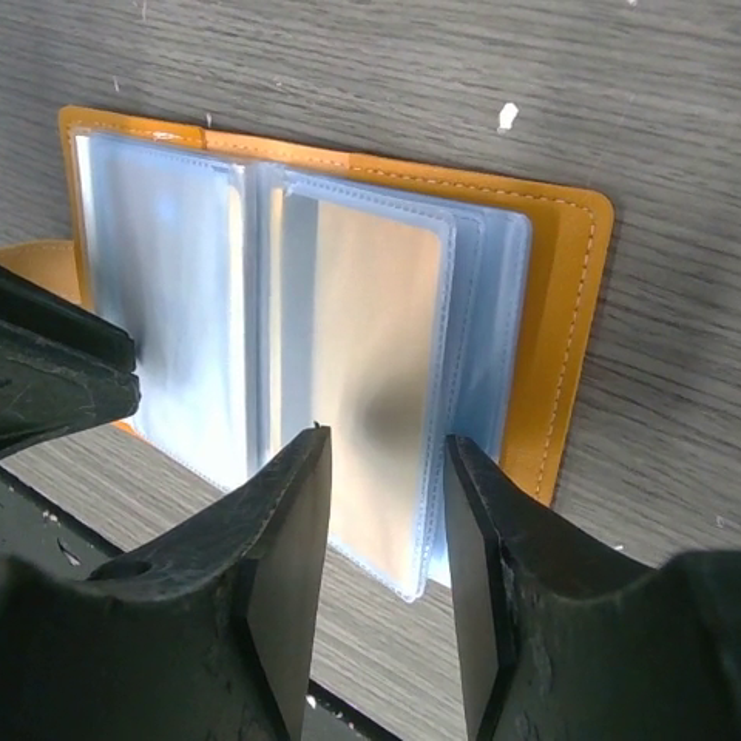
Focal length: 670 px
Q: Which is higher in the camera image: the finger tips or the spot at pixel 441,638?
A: The finger tips.
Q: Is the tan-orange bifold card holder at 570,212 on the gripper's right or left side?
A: Right.
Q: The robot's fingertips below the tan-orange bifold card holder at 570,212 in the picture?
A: Yes.
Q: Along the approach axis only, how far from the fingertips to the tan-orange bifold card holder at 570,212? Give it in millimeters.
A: Roughly 25 millimeters.
